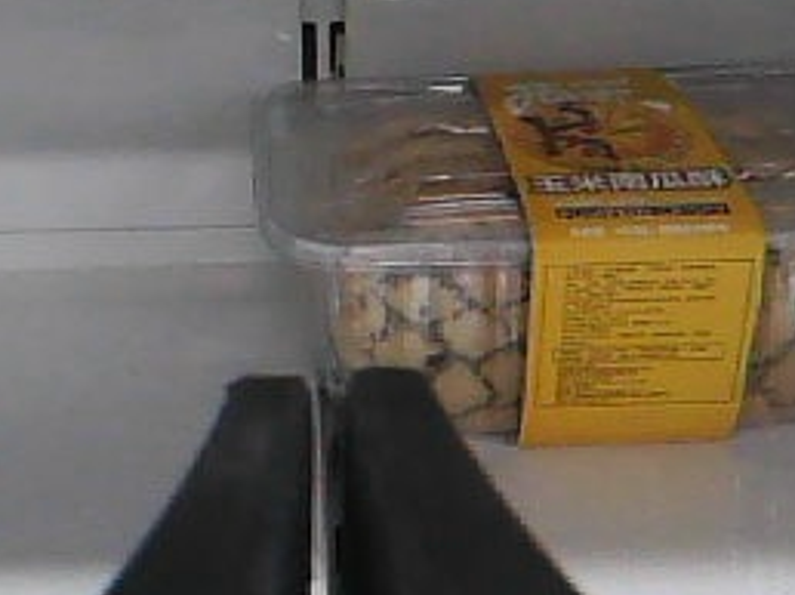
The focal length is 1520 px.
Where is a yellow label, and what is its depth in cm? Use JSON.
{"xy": [645, 223], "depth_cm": 47.8}
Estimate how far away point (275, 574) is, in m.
0.086
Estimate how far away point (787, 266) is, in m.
0.487
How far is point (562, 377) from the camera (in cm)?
50.1
